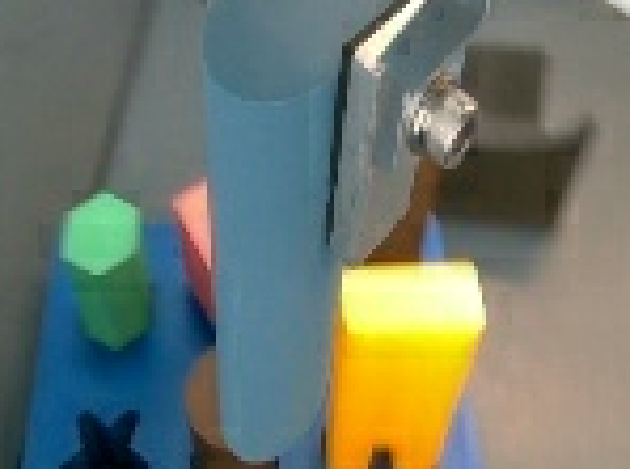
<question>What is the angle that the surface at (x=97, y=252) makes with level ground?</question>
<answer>about 1°</answer>
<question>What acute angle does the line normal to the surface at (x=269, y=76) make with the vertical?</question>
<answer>about 1°</answer>
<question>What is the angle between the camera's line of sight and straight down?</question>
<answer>about 42°</answer>
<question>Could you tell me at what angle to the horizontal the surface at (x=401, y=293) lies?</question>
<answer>about 2°</answer>
